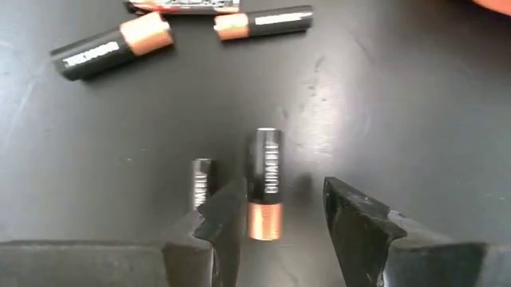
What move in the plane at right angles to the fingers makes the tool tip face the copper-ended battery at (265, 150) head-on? Left 0.3 inches, then up 0.6 inches
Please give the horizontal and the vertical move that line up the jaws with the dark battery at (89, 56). Left 3.1 inches, then up 2.1 inches
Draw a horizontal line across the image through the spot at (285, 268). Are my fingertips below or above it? Above
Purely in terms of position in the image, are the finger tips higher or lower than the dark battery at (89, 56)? Lower
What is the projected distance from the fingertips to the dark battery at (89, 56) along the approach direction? About 0.6 inches
